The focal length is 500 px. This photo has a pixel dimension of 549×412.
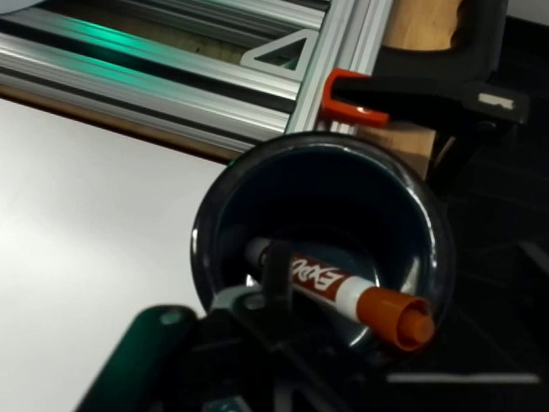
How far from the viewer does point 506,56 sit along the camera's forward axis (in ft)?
4.209

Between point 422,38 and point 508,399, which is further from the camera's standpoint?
point 422,38

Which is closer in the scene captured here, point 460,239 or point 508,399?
point 508,399

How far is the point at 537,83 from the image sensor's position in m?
1.251

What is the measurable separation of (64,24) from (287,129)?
147mm

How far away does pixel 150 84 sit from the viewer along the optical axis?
290 millimetres

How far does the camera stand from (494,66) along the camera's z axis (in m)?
0.303

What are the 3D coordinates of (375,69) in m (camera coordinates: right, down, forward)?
(0.059, -0.080, 0.290)

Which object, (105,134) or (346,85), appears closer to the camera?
(346,85)

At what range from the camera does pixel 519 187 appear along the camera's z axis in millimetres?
1138

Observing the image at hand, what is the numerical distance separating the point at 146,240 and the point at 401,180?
154 millimetres

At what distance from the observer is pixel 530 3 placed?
1221mm

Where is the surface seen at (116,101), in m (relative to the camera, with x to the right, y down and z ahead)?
(-0.093, -0.061, 0.304)

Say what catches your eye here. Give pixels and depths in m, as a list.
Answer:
- marker [348, 292]: 0.193 m

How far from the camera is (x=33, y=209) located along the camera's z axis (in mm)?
299

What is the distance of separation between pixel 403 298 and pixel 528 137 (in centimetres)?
118.5

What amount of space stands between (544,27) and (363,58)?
120.1cm

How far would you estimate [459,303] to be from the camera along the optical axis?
1033 millimetres
